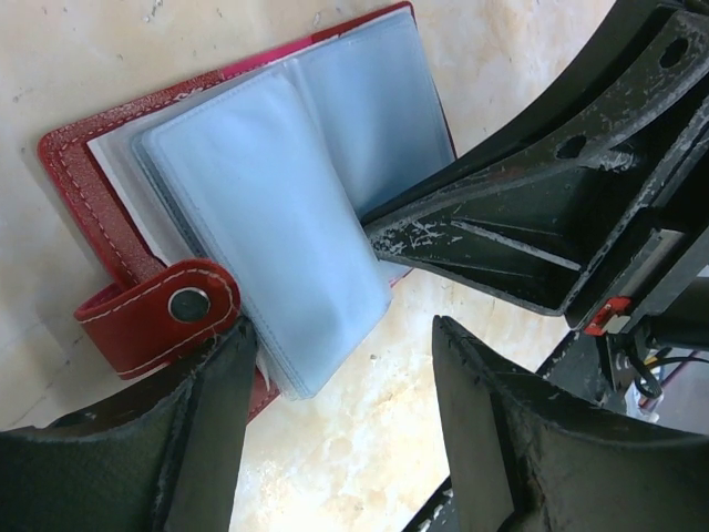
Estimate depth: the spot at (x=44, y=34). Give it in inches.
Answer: approx. 4.6 inches
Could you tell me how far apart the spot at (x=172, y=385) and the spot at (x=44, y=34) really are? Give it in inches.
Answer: approx. 3.8 inches
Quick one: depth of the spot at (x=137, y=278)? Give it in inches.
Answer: approx. 5.1 inches
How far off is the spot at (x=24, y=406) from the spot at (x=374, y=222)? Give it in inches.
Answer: approx. 4.7 inches
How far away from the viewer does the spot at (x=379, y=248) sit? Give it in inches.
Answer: approx. 7.2 inches
